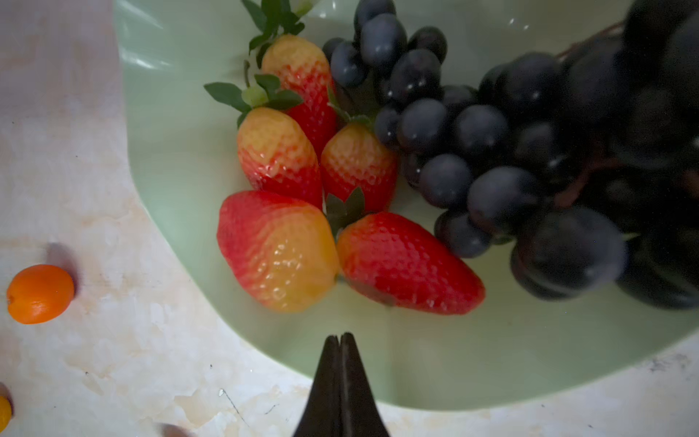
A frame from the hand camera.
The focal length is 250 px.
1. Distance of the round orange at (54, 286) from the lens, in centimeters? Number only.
19.6
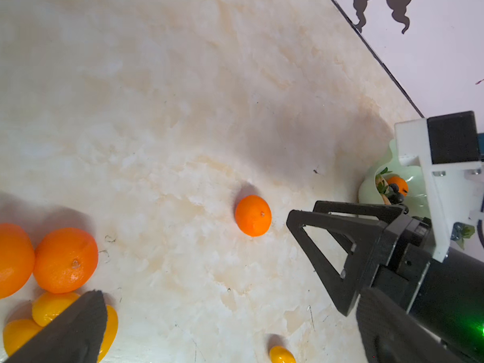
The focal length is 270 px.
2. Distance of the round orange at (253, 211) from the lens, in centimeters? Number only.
29.9
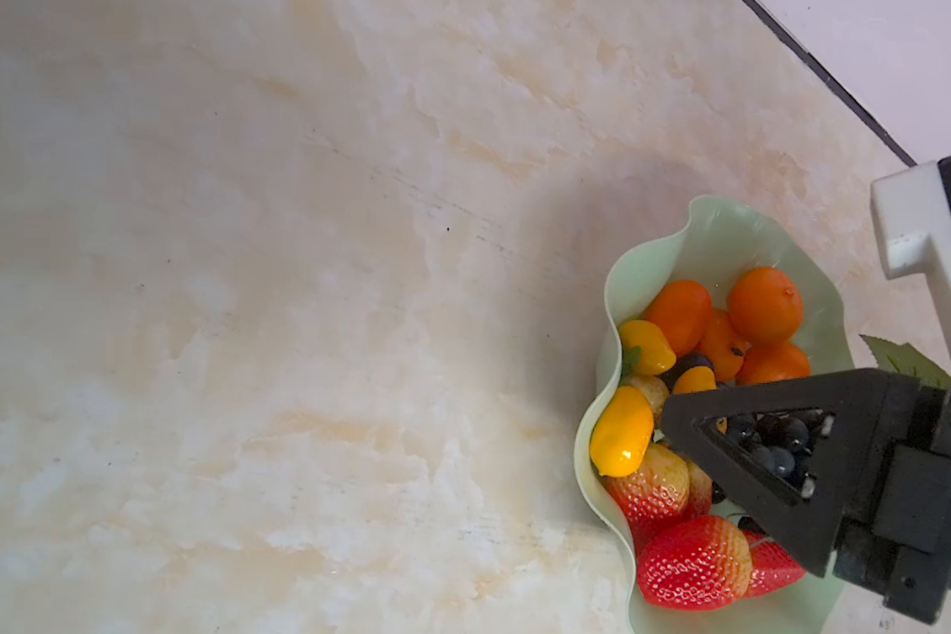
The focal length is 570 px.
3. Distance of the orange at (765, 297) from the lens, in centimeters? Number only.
31.2
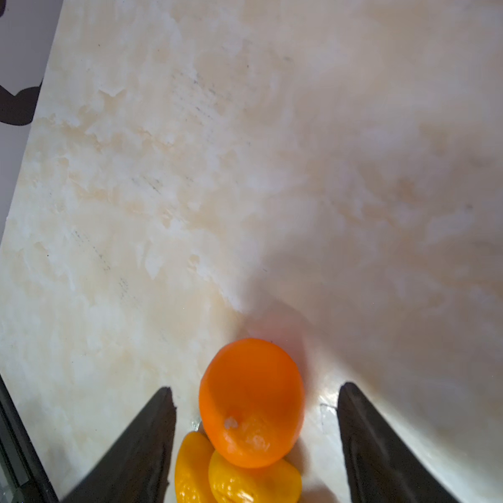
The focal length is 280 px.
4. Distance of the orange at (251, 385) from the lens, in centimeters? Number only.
10.0
